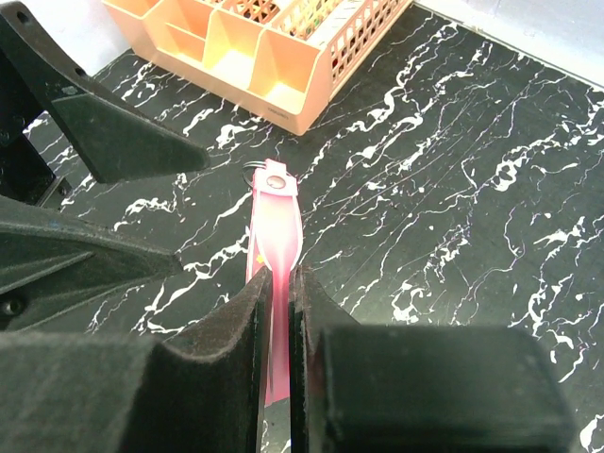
### Which of these two is further from the camera: the spot at pixel [198, 121], the spot at pixel [25, 255]?
the spot at pixel [198, 121]

### Along the viewing direction, how far away is the spot at pixel [471, 219]? (in cm) A rough figure will do.
41cm

### distance from camera to the spot at pixel [521, 140]? (in cm) A rough figure will do.
44cm

### What distance is the spot at pixel [568, 249] from the camera at? (in cm) A rough figure will do.
38cm

### Find the depth of the spot at pixel [270, 318]. (in cm) A rough figure will do.
14cm

